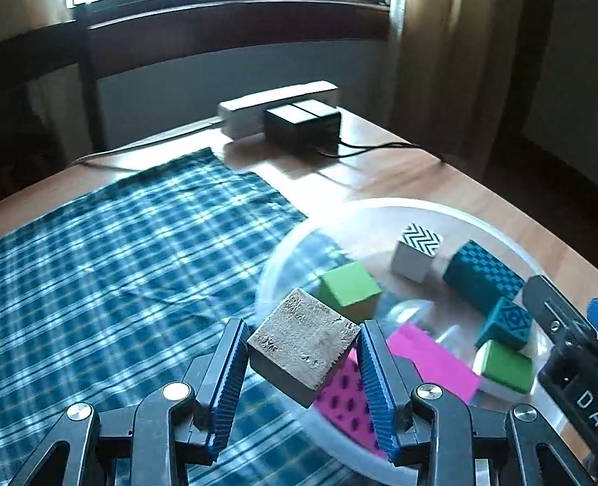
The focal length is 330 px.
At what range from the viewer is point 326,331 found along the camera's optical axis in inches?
4.49

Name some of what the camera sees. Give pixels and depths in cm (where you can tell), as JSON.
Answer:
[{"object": "white power strip", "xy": [244, 114], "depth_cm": 38.5}, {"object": "black adapter", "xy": [303, 125], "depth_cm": 37.0}, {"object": "blue plaid cloth", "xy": [83, 263], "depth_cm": 24.5}, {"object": "clear plastic bowl", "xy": [372, 234]}, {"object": "plain wooden block", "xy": [303, 343], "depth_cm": 11.1}, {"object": "dark wooden chair", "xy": [1, 111]}]

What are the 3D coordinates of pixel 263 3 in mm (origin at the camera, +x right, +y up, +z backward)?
(-81, 546, -618)

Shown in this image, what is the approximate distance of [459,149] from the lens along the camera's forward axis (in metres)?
1.224

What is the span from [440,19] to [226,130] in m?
0.792

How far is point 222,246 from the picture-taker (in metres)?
0.268

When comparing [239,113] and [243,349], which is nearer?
[243,349]

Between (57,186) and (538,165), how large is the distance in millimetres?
2738

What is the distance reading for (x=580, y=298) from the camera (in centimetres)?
23.7

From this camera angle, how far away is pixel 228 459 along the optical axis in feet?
0.489

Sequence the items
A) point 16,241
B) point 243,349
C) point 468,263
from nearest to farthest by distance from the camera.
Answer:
point 243,349, point 468,263, point 16,241

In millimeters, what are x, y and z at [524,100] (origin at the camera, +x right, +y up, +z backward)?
(1665, 1048, -1887)

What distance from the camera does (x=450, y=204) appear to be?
1.093 ft

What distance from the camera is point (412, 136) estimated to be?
997 millimetres

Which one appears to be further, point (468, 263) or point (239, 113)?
point (239, 113)

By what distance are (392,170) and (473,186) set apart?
0.105m

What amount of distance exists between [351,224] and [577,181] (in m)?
2.736

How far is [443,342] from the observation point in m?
0.205
